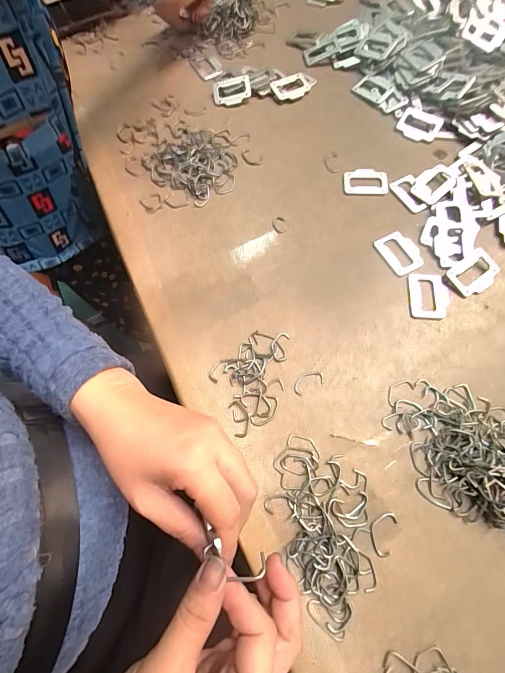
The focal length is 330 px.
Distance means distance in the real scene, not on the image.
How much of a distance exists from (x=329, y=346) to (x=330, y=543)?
0.566 feet

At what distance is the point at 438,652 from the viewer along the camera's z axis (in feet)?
0.813

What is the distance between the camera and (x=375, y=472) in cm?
29.4

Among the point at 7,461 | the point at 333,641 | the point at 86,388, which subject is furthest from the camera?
the point at 333,641

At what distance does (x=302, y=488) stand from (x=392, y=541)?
3.23 inches

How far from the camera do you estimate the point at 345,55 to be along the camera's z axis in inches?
19.57

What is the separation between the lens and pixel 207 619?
0.164 metres

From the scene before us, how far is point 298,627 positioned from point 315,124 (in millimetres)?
532

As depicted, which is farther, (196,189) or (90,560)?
(196,189)

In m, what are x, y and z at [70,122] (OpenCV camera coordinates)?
(-0.226, -0.266, 0.414)

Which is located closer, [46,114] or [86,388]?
[86,388]

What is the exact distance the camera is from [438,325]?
0.343m

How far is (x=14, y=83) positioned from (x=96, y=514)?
0.439 metres

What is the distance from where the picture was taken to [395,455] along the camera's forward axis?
298 millimetres

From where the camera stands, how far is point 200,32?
1.745ft

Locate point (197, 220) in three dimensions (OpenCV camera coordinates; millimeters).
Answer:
(-67, -140, 404)

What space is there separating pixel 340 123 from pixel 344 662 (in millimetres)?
572

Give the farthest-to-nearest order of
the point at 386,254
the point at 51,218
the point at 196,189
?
the point at 51,218 → the point at 196,189 → the point at 386,254

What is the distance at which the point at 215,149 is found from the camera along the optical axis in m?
0.440

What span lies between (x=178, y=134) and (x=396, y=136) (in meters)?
0.292

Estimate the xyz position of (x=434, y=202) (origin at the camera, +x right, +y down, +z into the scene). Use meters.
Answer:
(0.215, -0.159, 0.395)

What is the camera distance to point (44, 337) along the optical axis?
0.789 ft
